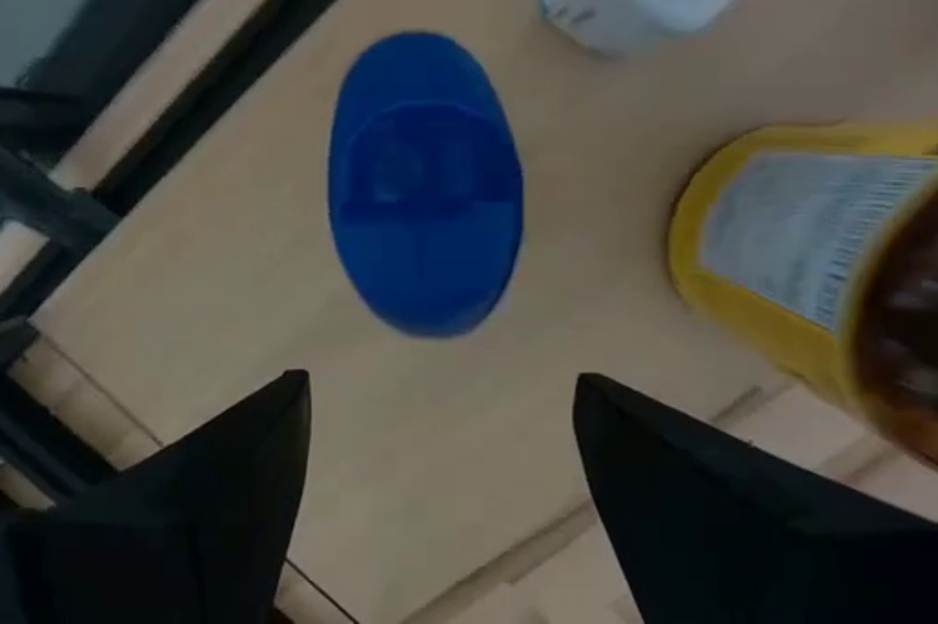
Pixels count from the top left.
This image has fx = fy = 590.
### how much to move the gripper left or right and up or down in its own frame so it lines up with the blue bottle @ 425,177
left 0.6 cm and up 3.9 cm

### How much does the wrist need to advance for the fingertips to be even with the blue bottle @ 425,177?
1.7 cm

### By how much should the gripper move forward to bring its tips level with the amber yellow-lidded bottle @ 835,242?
1.9 cm

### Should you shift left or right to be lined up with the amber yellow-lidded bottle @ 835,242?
right

